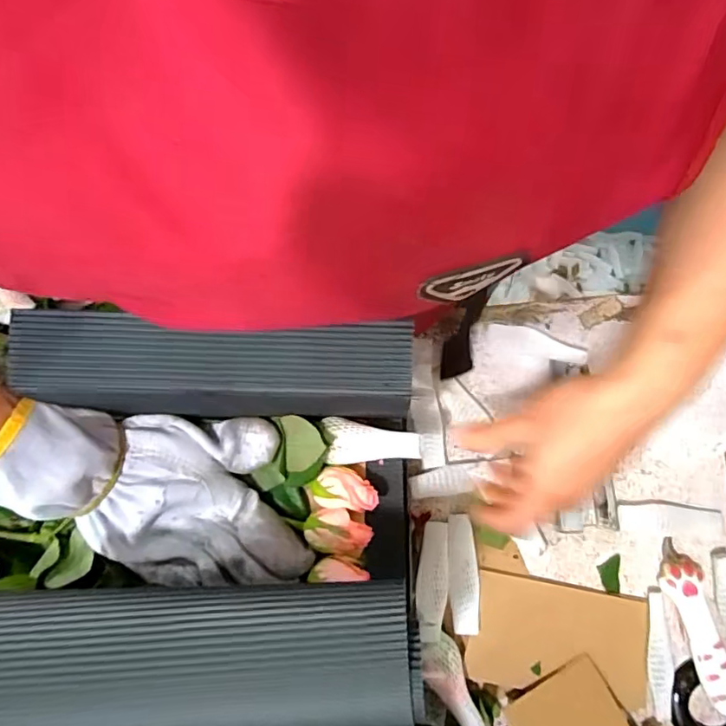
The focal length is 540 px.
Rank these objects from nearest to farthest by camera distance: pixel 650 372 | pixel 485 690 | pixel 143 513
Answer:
1. pixel 650 372
2. pixel 143 513
3. pixel 485 690

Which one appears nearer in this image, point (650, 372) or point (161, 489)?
point (650, 372)

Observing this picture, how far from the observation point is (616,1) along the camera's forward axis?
13.1 cm

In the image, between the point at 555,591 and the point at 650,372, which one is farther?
the point at 555,591

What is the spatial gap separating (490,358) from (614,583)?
213 mm

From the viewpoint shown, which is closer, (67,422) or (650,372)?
(650,372)

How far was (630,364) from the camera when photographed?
0.955ft

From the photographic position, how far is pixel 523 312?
48.5 centimetres

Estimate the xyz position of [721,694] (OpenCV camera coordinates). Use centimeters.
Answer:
(27.2, 25.1, 38.9)

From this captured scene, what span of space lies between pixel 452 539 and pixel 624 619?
0.494 ft

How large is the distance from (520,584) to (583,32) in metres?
0.408

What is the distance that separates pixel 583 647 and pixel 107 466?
374 millimetres

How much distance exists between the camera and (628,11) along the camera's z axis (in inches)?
5.23

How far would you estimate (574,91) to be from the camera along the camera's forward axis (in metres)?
0.144

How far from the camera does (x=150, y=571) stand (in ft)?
1.265

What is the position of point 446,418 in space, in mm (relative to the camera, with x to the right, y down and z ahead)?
(75, 49, 466)

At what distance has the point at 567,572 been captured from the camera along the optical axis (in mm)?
435

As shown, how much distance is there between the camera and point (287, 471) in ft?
1.310

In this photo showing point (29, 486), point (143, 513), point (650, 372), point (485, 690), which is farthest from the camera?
point (485, 690)

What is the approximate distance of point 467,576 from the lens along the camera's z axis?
42.7 centimetres

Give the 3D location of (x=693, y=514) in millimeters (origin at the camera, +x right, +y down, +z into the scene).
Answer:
(283, 129, 438)

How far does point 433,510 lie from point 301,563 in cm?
13.1

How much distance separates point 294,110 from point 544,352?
37.7 centimetres
